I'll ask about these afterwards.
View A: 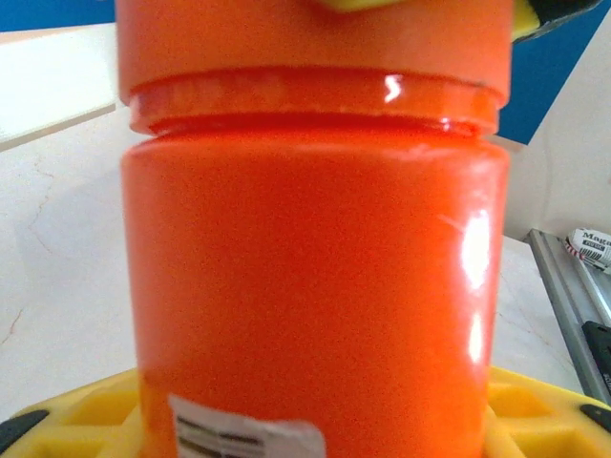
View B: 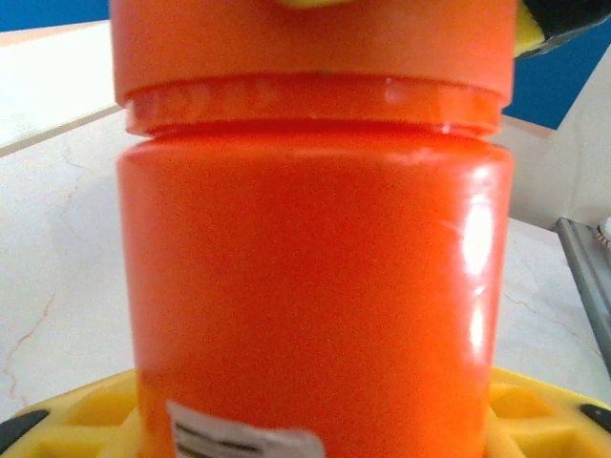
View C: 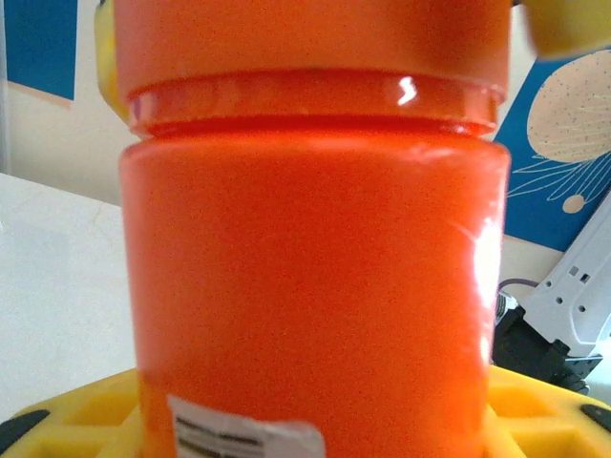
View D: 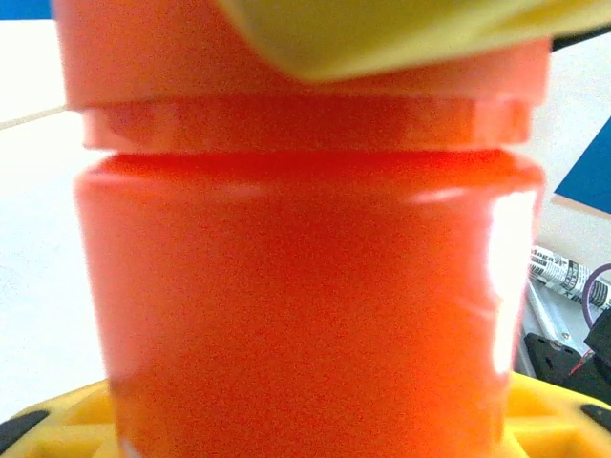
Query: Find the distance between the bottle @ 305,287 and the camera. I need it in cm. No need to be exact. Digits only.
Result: 5
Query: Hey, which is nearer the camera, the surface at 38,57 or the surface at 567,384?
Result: surface at 567,384
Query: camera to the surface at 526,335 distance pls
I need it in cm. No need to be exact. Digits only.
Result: 48
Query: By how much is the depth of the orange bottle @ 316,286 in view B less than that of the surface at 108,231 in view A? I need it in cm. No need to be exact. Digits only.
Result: 35
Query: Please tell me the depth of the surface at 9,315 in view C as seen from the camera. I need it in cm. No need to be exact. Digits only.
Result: 36
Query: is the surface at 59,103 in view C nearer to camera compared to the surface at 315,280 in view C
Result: No.
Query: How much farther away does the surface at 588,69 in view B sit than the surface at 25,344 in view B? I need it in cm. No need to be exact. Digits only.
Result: 21
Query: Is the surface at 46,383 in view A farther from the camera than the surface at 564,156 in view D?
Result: No.
